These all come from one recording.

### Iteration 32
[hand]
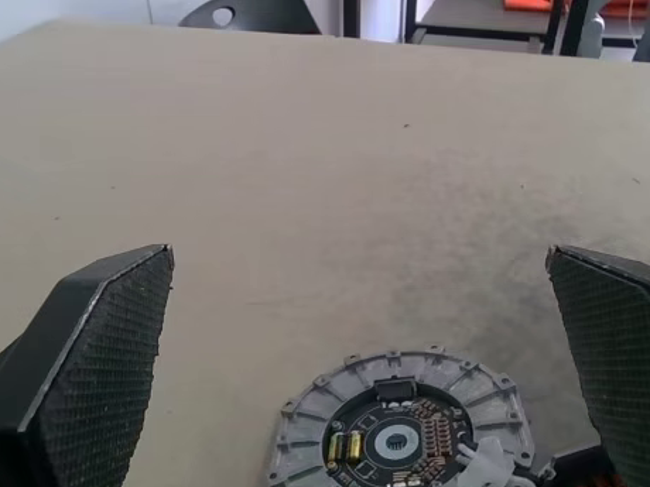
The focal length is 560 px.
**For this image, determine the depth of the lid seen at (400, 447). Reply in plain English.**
Looks like 19.0 cm.

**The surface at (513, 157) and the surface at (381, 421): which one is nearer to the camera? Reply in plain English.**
Looks like the surface at (381, 421).

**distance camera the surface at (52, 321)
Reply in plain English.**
I'd estimate 7.0 cm.


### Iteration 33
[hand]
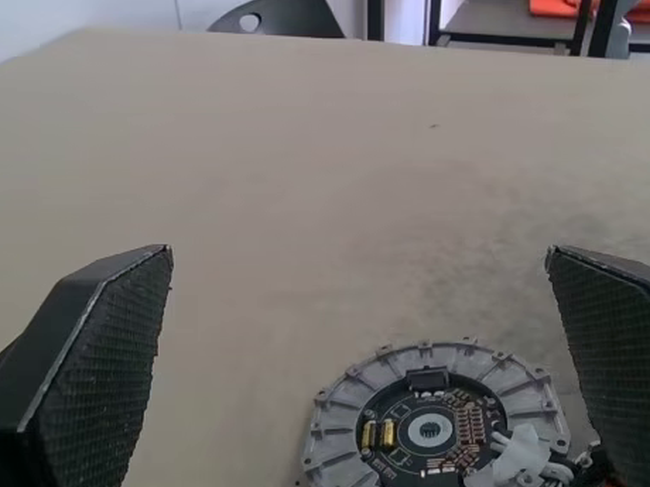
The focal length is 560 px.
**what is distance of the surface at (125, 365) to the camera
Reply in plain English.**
8.1 cm.

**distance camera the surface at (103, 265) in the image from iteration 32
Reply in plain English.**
Estimated at 8.6 cm.

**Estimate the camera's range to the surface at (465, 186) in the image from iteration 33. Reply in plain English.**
Close to 37.1 cm.


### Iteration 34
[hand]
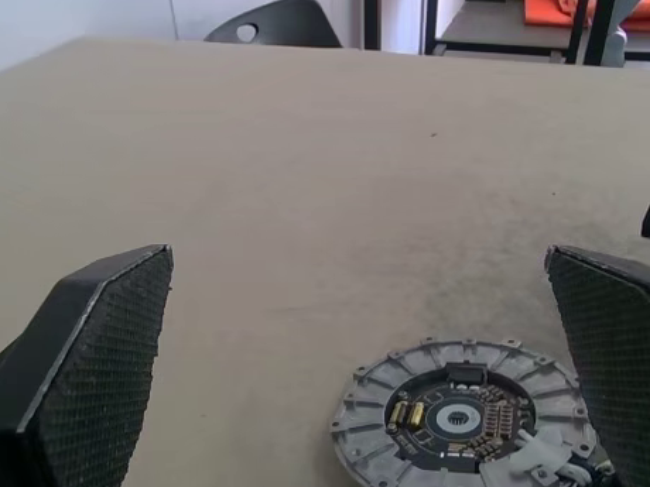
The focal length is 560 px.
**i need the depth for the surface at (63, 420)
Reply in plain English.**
Looks like 6.3 cm.

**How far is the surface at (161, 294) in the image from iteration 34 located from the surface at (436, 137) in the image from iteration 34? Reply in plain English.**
Somewhere around 38.1 cm.

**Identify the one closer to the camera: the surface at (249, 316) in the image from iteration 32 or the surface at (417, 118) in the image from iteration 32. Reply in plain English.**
I'd say the surface at (249, 316) in the image from iteration 32.


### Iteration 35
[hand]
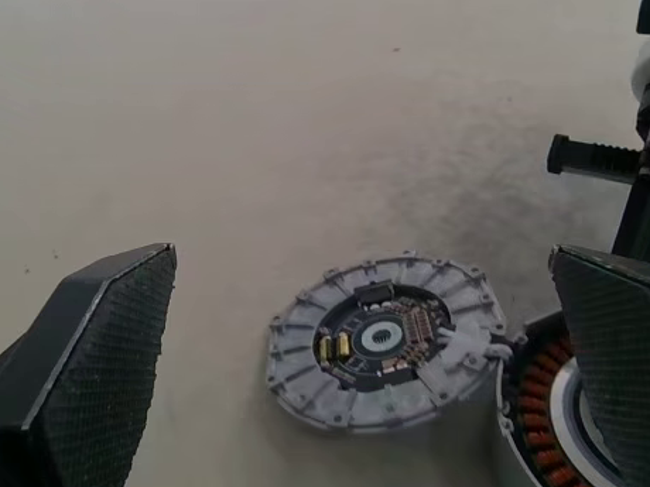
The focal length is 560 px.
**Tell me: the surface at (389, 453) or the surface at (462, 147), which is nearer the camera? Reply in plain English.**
Closer: the surface at (389, 453)

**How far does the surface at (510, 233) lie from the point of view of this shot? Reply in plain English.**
27.2 cm, roughly.

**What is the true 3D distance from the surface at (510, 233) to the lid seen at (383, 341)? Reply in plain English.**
They're about 10.7 cm apart.

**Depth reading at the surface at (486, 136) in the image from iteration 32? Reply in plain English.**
Looks like 42.7 cm.

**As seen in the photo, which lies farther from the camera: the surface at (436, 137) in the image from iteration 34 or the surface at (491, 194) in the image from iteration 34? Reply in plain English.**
Looks like the surface at (436, 137) in the image from iteration 34.

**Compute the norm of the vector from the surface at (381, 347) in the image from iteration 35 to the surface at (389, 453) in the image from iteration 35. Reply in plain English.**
Best guess: 3.5 cm.

